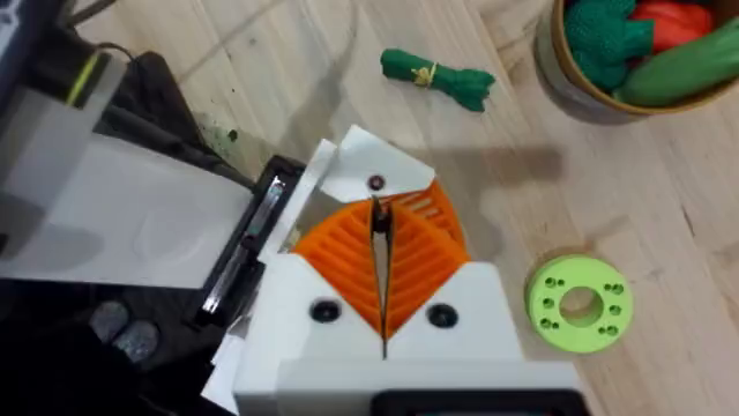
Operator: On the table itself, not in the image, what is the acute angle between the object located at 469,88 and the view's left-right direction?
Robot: 19°
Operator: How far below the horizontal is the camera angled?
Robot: 80°
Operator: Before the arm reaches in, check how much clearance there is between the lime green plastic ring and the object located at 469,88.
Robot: 14.8 centimeters
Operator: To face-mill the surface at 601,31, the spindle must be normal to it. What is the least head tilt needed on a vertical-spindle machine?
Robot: 7°
